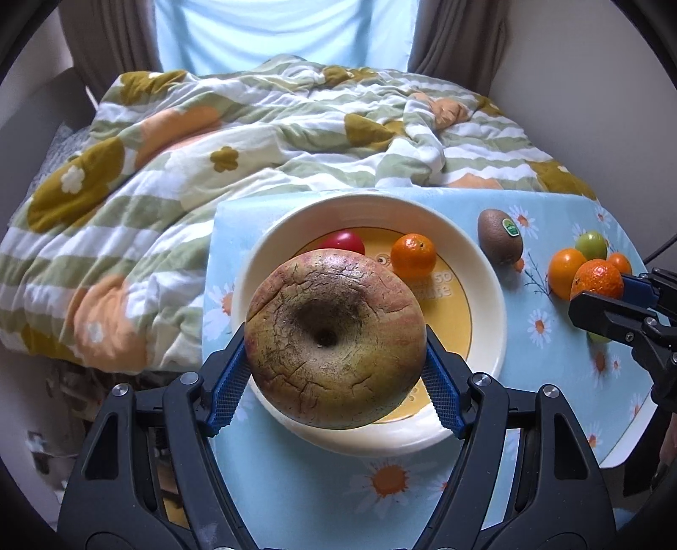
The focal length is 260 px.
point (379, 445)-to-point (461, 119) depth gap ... 0.624 m
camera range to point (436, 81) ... 0.954 m
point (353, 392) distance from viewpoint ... 0.073 m
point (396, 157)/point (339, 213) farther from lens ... point (396, 157)
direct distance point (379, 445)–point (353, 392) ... 0.087 m
